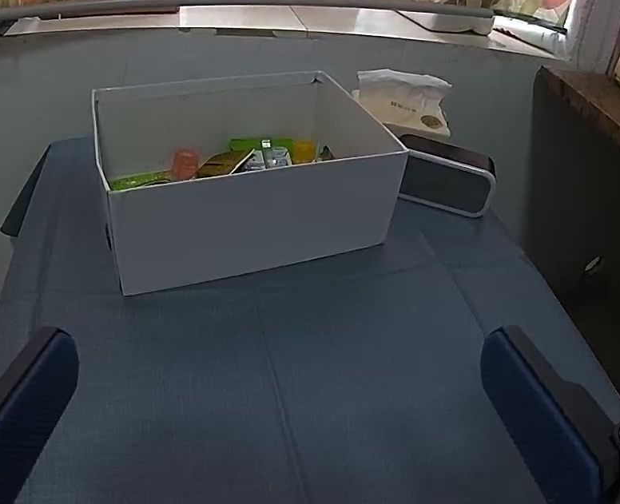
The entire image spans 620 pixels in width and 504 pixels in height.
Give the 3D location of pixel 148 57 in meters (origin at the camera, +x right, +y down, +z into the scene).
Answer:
(-0.241, -0.287, 0.662)

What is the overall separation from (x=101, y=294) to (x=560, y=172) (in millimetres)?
993

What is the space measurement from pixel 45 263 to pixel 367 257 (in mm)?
336

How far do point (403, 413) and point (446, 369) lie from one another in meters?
0.07

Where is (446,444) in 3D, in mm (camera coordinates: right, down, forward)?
(111, 158, 369)

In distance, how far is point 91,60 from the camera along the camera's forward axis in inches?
25.29

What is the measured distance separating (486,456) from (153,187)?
34.7cm

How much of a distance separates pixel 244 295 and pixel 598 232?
1167mm

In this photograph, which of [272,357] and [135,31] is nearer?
[272,357]

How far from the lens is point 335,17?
2.532 ft

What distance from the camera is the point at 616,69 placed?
0.80m

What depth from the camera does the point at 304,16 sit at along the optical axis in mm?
759

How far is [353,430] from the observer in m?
0.37

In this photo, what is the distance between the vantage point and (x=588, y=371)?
435 mm

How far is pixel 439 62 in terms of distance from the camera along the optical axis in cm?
77.6

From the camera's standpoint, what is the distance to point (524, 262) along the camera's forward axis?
55.0 centimetres

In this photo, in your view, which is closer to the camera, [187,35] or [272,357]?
[272,357]

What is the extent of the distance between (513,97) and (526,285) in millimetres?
494

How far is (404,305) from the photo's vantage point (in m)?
0.48

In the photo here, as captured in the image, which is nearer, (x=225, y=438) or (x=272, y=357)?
(x=225, y=438)

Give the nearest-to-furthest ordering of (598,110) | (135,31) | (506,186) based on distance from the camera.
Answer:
(135,31) → (598,110) → (506,186)

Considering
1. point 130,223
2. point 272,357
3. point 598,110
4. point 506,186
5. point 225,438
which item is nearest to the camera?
point 225,438

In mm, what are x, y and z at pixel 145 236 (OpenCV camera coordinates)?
(-138, -11, 399)
